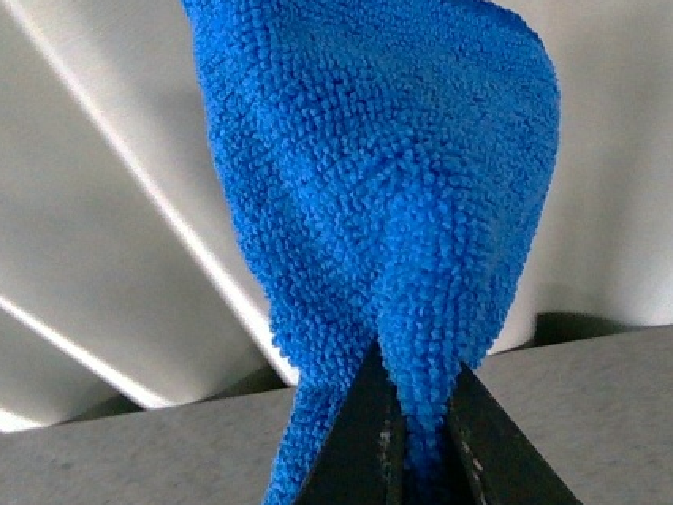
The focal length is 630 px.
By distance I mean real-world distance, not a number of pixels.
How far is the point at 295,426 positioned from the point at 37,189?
0.325 meters

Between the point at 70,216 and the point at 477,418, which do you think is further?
the point at 70,216

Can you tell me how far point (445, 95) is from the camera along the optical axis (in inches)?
4.78

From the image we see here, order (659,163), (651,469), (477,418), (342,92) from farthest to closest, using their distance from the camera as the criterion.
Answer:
(651,469), (659,163), (342,92), (477,418)

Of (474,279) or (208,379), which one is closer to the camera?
(474,279)

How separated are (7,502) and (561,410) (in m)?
0.491

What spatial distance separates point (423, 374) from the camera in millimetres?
83

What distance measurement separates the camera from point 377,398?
80 millimetres

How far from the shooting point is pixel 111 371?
50.0 centimetres

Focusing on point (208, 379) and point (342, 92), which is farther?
point (208, 379)

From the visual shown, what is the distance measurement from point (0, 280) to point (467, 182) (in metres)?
0.375

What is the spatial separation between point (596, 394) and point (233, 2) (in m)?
0.474

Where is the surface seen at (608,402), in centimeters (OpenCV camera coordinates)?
(21.4, 11.8, 49.5)

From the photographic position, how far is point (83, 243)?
412 mm

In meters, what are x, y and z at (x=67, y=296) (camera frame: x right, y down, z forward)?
(-0.181, 0.030, 0.429)

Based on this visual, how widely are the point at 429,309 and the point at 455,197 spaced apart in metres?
0.018

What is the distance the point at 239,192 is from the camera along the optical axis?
11.2 centimetres

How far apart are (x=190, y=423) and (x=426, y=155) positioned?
0.527 metres

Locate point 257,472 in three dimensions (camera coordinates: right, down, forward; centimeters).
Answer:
(-6.6, 18.3, 53.3)

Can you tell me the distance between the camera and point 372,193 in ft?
0.324

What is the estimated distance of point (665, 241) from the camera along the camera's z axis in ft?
1.423

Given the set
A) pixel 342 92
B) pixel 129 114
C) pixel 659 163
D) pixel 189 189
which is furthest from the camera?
pixel 659 163

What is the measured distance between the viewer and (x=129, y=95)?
278 mm
